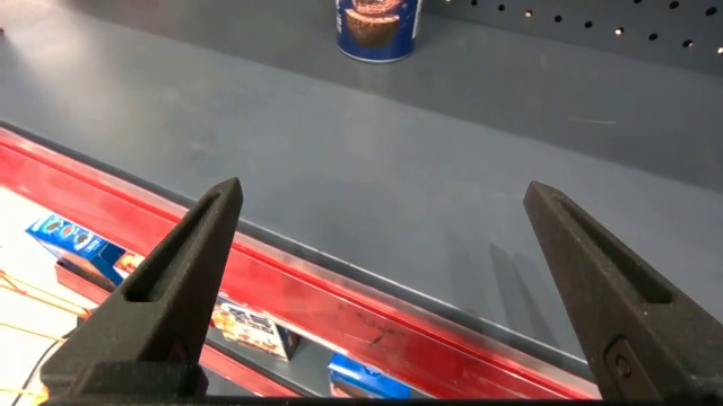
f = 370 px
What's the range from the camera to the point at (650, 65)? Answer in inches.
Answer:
10.6 inches.
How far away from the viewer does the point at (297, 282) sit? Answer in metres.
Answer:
0.176 metres.
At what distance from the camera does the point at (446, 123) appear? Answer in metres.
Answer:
0.229 metres.
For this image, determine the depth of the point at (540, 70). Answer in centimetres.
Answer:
26.6 centimetres.
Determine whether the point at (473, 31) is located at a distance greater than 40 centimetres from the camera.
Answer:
No.
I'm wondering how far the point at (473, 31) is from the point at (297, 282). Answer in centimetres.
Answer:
25.1 centimetres.
